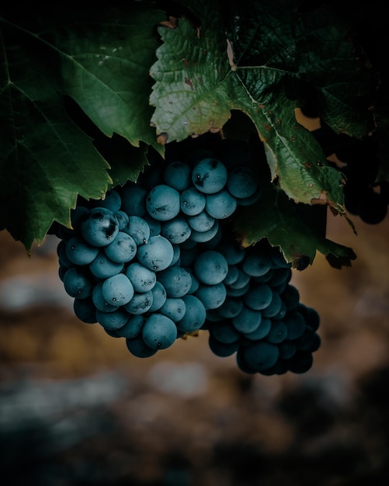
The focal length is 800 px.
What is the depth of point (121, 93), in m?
0.288
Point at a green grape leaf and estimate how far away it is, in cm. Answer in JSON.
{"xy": [290, 230], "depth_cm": 32.4}
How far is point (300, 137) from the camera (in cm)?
30.6
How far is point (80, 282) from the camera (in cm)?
30.6
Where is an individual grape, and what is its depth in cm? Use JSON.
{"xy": [192, 314], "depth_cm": 32.5}
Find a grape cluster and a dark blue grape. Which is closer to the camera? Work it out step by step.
Grape cluster: at (185, 269), depth ≈ 33.3 cm
Dark blue grape: at (99, 227), depth ≈ 29.5 cm
Depths: 29.5 < 33.3
Closer: dark blue grape
